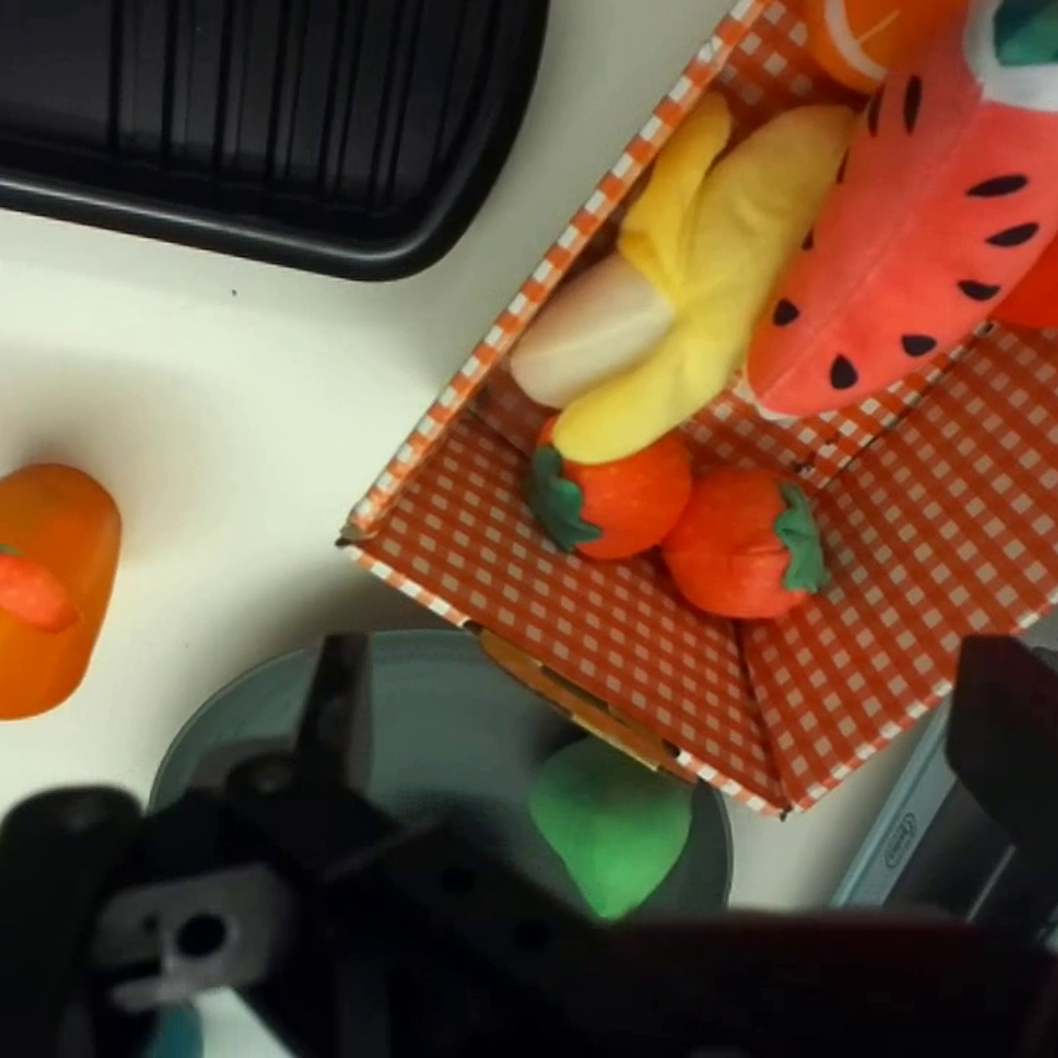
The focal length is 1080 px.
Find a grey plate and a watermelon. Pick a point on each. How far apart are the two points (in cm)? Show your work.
Grey plate: at (466, 732), depth ~ 46.0 cm
Watermelon: at (989, 115), depth ~ 21.8 cm
Gap across the image ~ 19.8 cm
Depth gap = 46.0 - 21.8 = 24.2 cm
Distance = sqrt(gap across the image**2 + depth gap**2) = sqrt(19.8**2 + 24.2**2) = 31.3 cm
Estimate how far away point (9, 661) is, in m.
0.396
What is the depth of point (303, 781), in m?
0.115
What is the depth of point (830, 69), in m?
0.303
